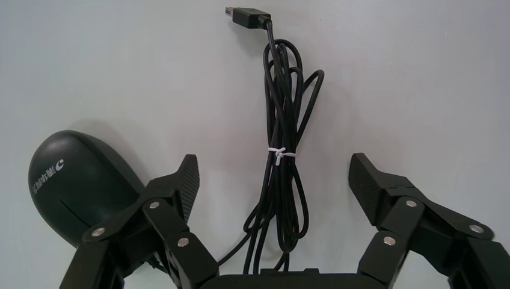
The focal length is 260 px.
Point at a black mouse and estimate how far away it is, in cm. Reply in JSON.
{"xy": [72, 180], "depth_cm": 17.5}
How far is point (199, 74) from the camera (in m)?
0.18
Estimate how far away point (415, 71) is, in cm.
15.1
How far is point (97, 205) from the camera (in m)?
0.17
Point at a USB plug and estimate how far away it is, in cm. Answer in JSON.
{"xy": [246, 17], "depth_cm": 15.2}
